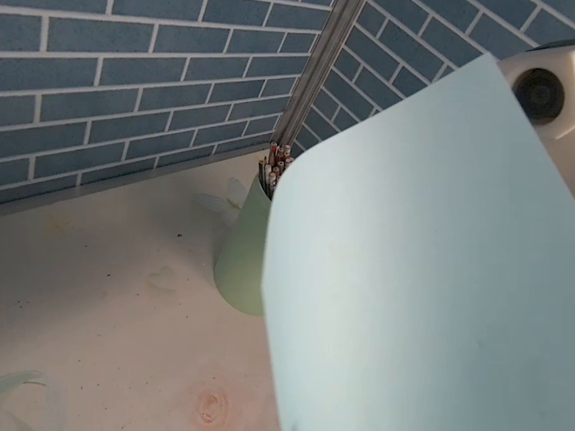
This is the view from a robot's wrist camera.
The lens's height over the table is 42.3 centimeters.
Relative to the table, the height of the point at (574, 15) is 42.1 centimeters.
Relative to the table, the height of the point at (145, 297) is 0.0 centimeters.
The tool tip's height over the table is 33.3 centimeters.
